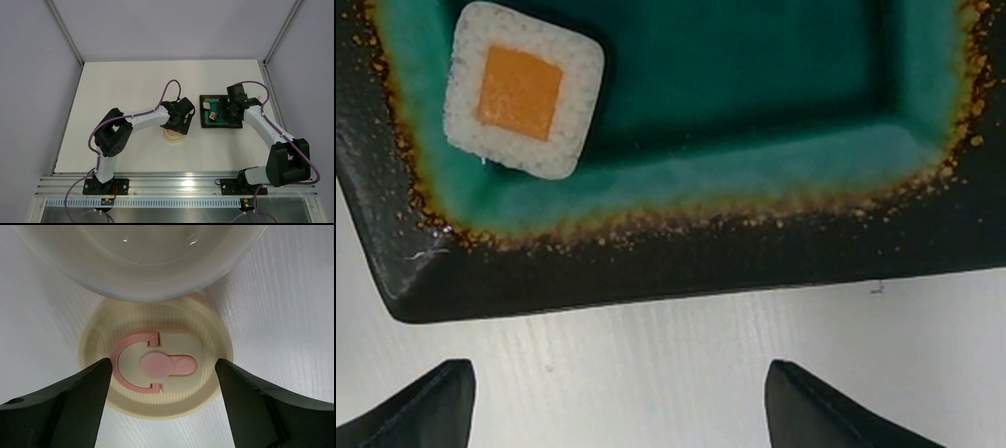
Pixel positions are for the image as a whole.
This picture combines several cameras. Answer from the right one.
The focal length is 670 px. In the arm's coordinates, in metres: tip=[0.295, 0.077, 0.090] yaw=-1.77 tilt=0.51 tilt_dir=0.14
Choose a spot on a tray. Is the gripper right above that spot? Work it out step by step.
Tray: at (996, 194)
Where the gripper would land: (654, 281)
Error right in the image ≈ 0.091 m
Error up in the image ≈ 0.030 m
Image right, in the arm's axes = (cos(yaw), sin(yaw)) = (cos(-1.77), sin(-1.77)) = (-0.198, -0.980)
Image up, in the arm's axes = (-sin(yaw), cos(yaw)) = (0.980, -0.198)
Move = error right × image right + error up × image up = 0.091 × (-0.198, -0.980) + 0.030 × (0.980, -0.198) = (0.011, -0.095) m
Goal = tip + move = (0.295, 0.077) + (0.011, -0.095) = (0.306, -0.018) m
Length of the move = √(0.011² + (-0.095)²) = 0.096 m
Lined up (within 0.02 m)? 0.096 ≥ 0.02, so no
